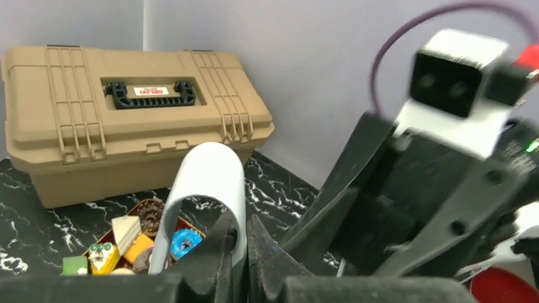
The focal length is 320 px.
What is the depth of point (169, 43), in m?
0.793
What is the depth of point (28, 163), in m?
0.438
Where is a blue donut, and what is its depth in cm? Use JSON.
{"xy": [187, 238], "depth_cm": 61.7}
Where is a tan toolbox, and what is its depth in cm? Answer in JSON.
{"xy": [114, 109], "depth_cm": 49.9}
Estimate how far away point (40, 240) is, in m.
0.555
